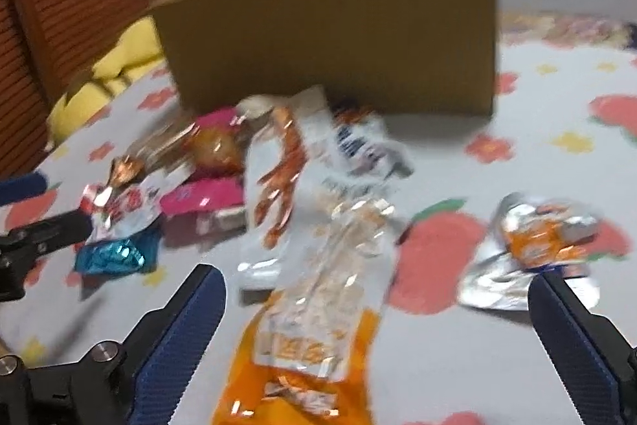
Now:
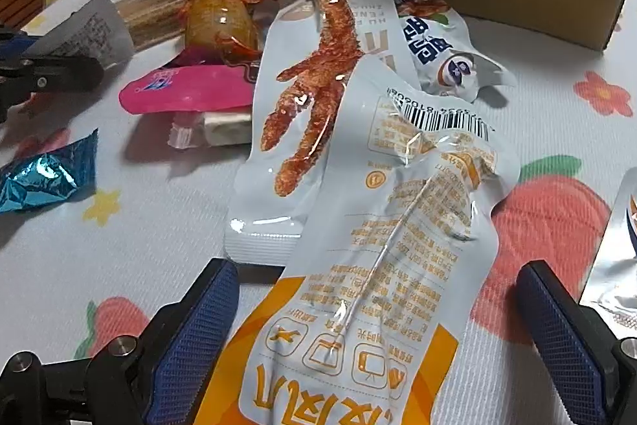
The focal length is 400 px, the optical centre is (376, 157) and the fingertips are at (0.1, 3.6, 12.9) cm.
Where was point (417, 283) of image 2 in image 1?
[346, 282]
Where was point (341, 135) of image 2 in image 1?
[298, 210]
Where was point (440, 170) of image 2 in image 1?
[352, 219]
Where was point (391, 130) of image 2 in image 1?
[326, 202]
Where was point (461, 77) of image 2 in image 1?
[374, 162]
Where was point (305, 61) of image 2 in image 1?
[274, 169]
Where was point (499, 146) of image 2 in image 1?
[400, 201]
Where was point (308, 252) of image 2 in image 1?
[286, 277]
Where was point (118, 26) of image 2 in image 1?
[143, 158]
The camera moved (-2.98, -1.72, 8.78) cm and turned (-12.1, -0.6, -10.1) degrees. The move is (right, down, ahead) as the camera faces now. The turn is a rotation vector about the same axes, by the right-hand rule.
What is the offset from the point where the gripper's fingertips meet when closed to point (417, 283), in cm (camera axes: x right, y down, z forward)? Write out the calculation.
Match in image 1: (346, 282)
Lens distortion: small
With the camera's turn undone = (346, 282) rotated by (12.1, 0.6, 10.1) degrees = (338, 188)
Parallax in y = 188 - 283 = -95 px
Pixels from centre = 188 - 157 = 31 px
Depth = (focal length * move down - pixels from centre * move ahead) / parallax = (400 * (-1.72) - 31 * 8.78) / (-95) = (-688 - 272.18) / (-95) = -960.18 / (-95) = 10.1 cm
Right of the camera = (x - centre x) * depth / focal length = (417 - 376) * 10.1 / 400 = 1.0 cm
Down from the camera = (y - centre y) * depth / focal length = (283 - 157) * 10.1 / 400 = 3.2 cm
Offset = (right, down, depth) - fingertips = (1.0, 3.2, 10.1) - (0.1, 3.6, 12.9) = (0.9, -0.4, -2.8) cm
Between the fingers? maybe
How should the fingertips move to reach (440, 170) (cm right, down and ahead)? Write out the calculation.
Match in image 1: (352, 219)
Lens distortion: small
With the camera's turn undone = (352, 219) rotated by (12.1, 0.6, 10.1) degrees = (353, 130)
Parallax in x = 353 - 440 = -87 px
Pixels from centre = 353 - 376 = -23 px
Depth = (focal length * move right - pixels from centre * move ahead) / parallax = (400 * (-2.98) - (-23) * 8.78) / (-87) = (-1192 - (-201.94)) / (-87) = -990.06 / (-87) = 11.4 cm
Right of the camera = (x - centre x) * depth / focal length = (440 - 376) * 11.4 / 400 = 1.8 cm
Down from the camera = (y - centre y) * depth / focal length = (170 - 157) * 11.4 / 400 = 0.4 cm
Offset = (right, down, depth) - fingertips = (1.8, 0.4, 11.4) - (0.1, 3.6, 12.9) = (1.7, -3.2, -1.5) cm
Between the fingers? no
